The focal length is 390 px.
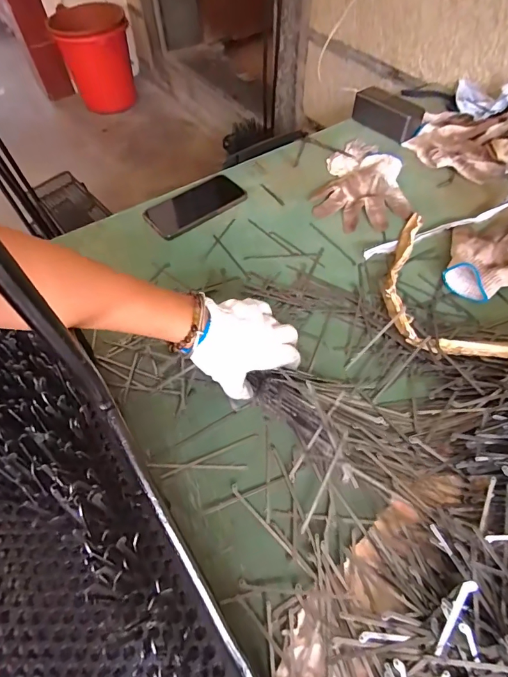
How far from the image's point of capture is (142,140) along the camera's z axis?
195.7 centimetres

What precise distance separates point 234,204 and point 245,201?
0.067 feet

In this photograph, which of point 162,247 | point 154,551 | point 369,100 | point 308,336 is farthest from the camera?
point 369,100

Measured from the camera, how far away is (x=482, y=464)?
385 millimetres

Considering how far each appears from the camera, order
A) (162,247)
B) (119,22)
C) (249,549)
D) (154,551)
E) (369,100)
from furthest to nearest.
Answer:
(119,22)
(369,100)
(162,247)
(249,549)
(154,551)

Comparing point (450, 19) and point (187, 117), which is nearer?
point (450, 19)

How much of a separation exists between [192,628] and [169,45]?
2.466m

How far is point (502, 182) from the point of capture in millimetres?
668

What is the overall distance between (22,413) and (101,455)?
7.0 cm

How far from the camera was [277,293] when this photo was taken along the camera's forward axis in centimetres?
53.4

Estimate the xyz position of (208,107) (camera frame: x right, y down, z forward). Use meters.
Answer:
(-0.221, -1.132, 1.906)

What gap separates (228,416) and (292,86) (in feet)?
4.266

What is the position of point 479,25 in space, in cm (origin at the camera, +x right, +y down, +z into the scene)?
(44.9, -62.2, 77.3)

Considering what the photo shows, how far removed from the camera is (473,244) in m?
0.546

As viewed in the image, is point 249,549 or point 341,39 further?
point 341,39

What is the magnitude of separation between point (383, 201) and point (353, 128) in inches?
9.66

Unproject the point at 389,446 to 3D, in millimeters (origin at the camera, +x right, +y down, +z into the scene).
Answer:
(145, 115, 413)

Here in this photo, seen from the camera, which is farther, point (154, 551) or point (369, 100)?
point (369, 100)

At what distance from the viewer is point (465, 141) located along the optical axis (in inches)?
27.57

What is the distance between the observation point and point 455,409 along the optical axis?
42.8 centimetres

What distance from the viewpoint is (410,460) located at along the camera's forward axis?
40.4 cm

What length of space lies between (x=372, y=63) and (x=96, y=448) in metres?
1.125

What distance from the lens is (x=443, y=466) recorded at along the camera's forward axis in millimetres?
394
